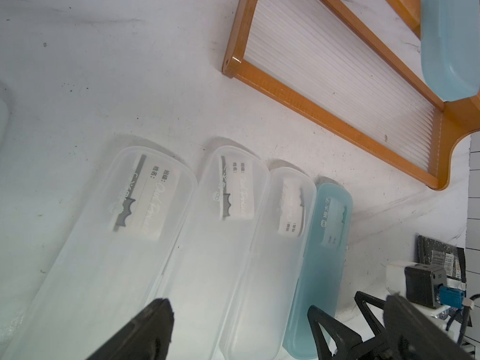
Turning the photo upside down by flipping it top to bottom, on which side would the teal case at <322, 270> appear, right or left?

right

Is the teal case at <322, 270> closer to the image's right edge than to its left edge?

yes

